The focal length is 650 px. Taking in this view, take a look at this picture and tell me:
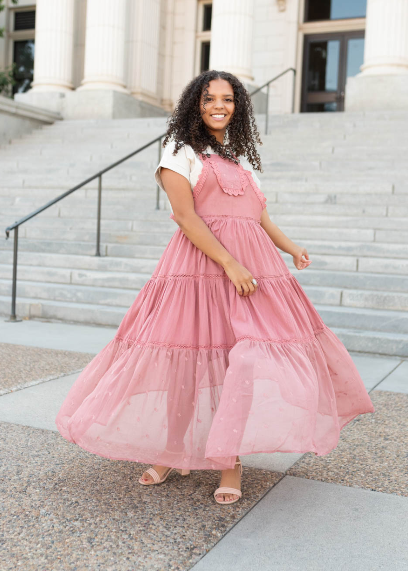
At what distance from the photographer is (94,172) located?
36.6ft

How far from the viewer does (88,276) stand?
7492 mm

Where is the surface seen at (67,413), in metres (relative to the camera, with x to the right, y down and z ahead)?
(-0.57, 0.53, 2.69)

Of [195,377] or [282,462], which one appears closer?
[195,377]

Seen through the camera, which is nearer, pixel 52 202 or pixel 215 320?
pixel 215 320

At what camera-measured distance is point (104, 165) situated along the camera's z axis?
37.6 ft

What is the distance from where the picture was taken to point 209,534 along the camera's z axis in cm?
229

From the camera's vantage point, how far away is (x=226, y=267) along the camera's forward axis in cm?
255

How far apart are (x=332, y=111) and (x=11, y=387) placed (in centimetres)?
1566

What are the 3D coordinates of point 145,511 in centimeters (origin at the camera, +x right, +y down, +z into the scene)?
(-22, 86, 247)

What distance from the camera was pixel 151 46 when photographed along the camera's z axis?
17453 millimetres

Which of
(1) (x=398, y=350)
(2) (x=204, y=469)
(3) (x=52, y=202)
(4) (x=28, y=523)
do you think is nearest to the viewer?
(4) (x=28, y=523)

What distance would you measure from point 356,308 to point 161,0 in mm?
15446

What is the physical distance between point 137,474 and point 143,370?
60cm

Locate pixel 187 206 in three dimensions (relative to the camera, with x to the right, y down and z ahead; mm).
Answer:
(-67, -318, 2617)

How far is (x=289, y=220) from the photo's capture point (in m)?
8.17

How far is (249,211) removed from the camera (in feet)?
9.08

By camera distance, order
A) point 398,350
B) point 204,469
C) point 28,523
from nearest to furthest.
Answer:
1. point 28,523
2. point 204,469
3. point 398,350

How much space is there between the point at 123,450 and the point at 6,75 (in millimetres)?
18782

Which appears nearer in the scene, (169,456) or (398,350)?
(169,456)

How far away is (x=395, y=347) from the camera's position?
5.57 meters

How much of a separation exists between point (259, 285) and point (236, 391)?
1.62 ft

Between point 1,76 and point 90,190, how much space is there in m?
9.88
